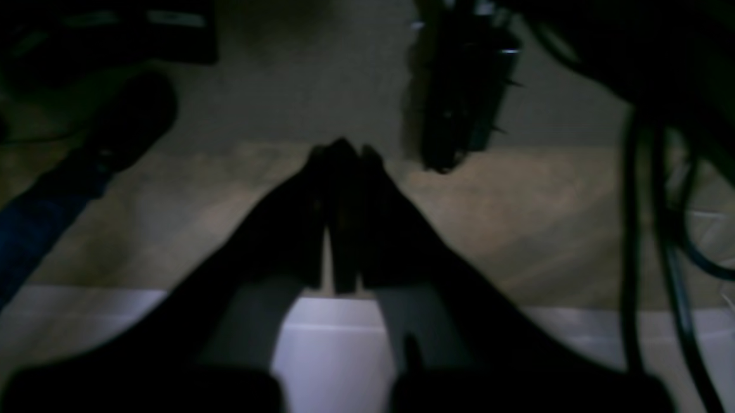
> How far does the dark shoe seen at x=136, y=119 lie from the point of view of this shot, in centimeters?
62.3 cm.
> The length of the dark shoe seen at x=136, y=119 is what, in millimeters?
191 mm.
